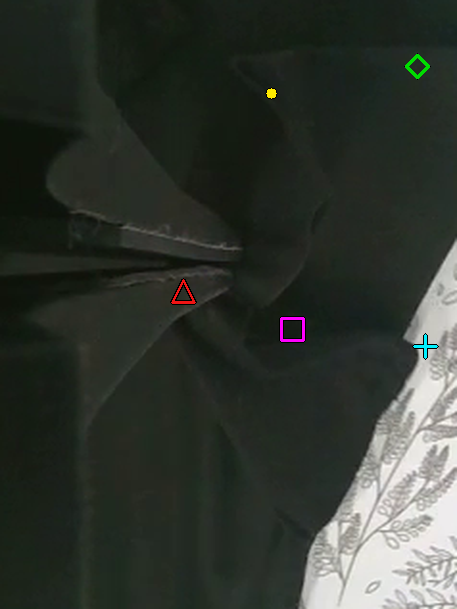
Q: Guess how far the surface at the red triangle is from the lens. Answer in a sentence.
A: Its depth is about 11.4 cm.
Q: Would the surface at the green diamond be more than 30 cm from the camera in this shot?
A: no
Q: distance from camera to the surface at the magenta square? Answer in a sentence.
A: It's about 23.8 cm away.
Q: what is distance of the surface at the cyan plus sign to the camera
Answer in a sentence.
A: It's 23.6 cm away.
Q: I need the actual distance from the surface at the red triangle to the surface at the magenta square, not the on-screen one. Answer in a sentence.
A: I get 12.8 cm.
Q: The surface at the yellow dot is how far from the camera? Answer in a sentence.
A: It's roughly 22.2 cm from the lens.
